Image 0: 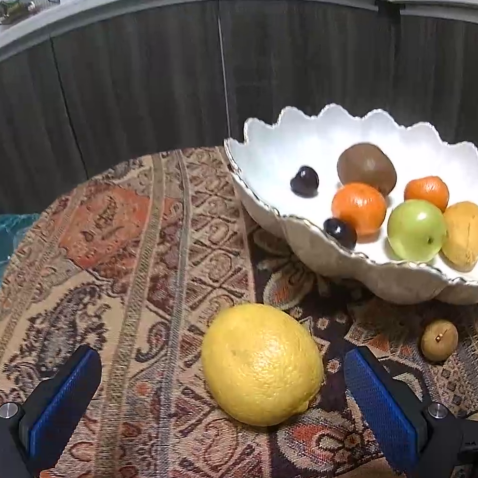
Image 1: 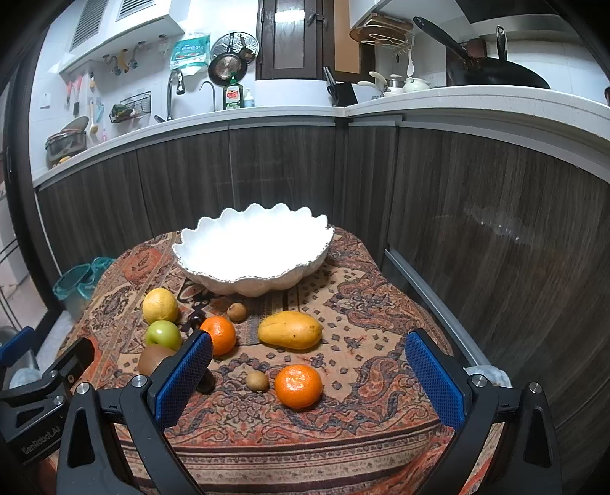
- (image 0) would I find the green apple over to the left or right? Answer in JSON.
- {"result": "right"}
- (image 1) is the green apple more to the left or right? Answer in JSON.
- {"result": "left"}
